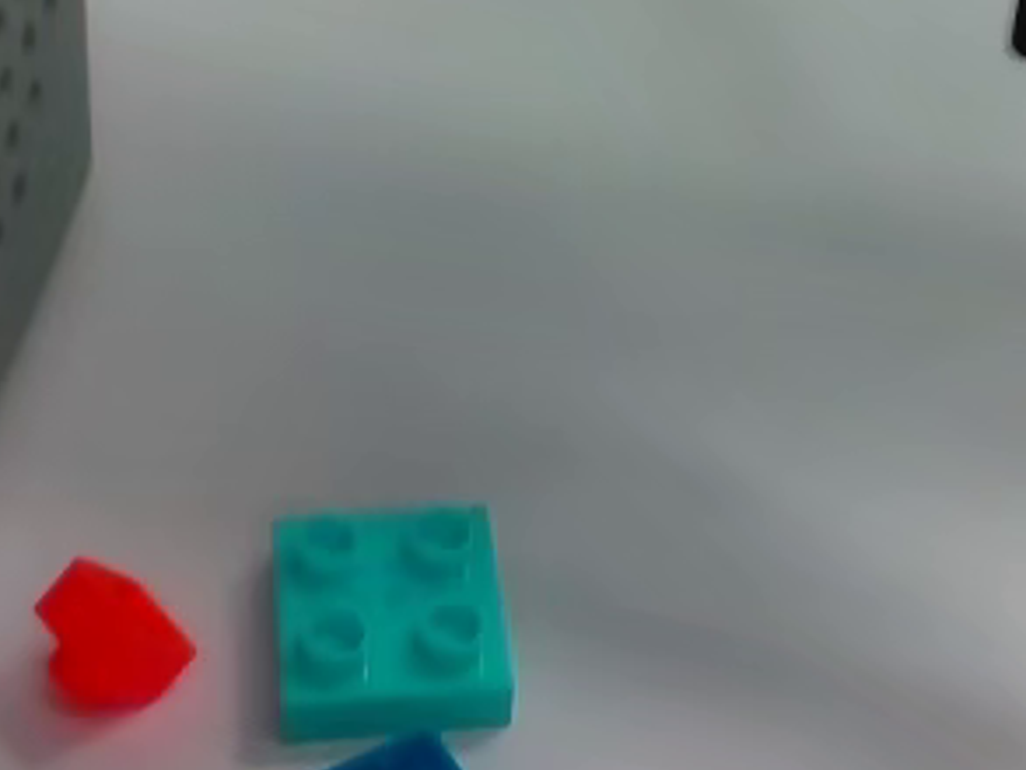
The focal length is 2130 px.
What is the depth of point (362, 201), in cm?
37.2
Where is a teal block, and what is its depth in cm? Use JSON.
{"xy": [386, 600], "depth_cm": 29.5}
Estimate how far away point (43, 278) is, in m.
0.334
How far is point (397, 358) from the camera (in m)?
0.343
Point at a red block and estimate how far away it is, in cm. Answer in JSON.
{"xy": [120, 652], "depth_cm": 28.3}
